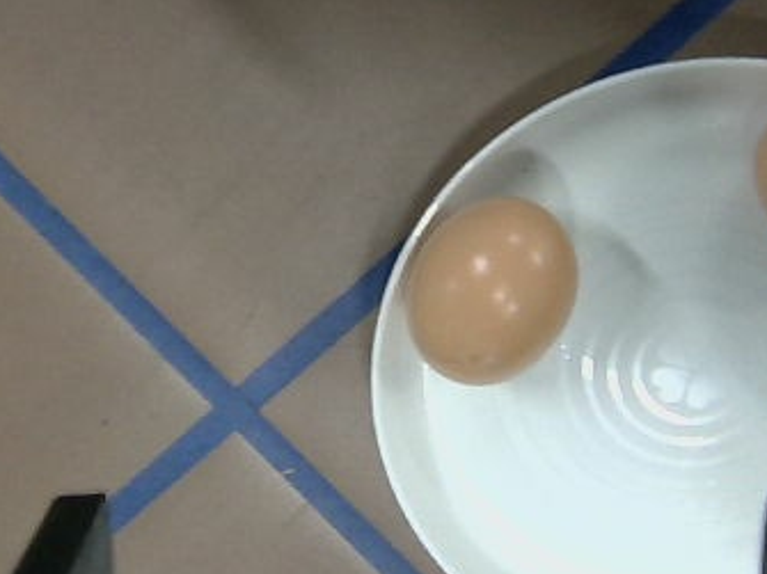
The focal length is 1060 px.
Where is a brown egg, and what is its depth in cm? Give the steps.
Location: (493, 275)
Endpoints: (410, 330), (571, 250)
Size in the image = √((571 - 410)² + (330 - 250)²) = 180 px
Physical size ≈ 4.7 cm
Distance = focal length · physical size / size in the image = 1060 · 4.7 / 180 = 27.7 cm
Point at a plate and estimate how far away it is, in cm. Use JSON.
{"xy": [722, 373], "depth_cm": 30.2}
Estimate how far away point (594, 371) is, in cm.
30.5
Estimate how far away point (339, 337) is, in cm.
31.4
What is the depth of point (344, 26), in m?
0.29
